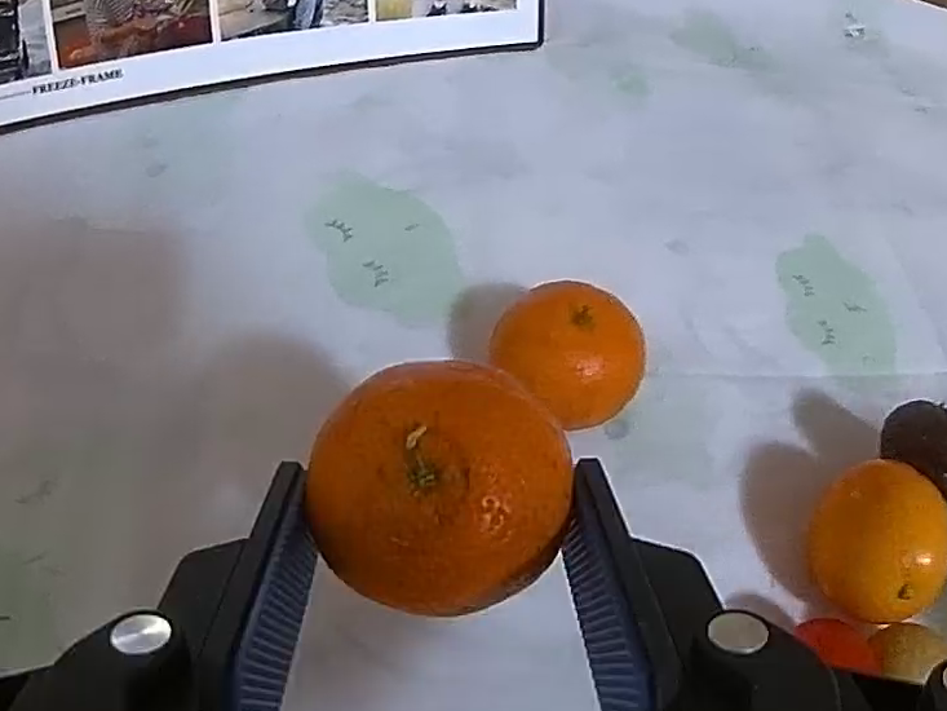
Q1. Is it true or false that the orange at (436, 485) lies on the side of the dark brown fruit at (924, 432) opposite the right?
A1. True.

Q2. Starting at the dark brown fruit at (924, 432) in the picture, which direction, right or left, leads horizontally to the orange at (436, 485)?
A2. Left.

Q3. Would the dark brown fruit at (924, 432) need a longer hook than the orange at (436, 485) to pull it in to the camera?
A3. Yes.

